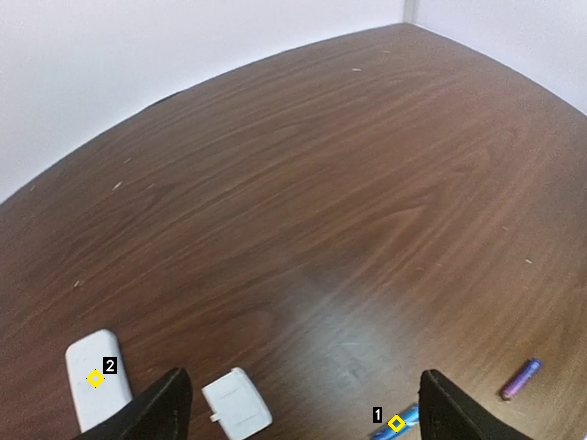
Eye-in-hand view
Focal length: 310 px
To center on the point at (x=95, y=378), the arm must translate left.
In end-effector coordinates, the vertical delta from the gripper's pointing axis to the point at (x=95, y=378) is 10.4 centimetres down.
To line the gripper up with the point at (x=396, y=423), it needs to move 6.4 centimetres right.
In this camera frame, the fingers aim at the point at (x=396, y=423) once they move down.
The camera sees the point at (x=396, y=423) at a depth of 17.7 centimetres.
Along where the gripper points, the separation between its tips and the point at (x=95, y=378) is 6.2 centimetres.
